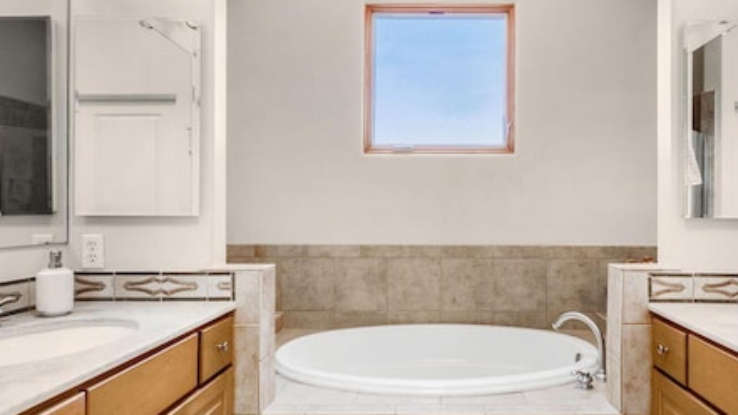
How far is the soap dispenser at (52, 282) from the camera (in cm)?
166.7
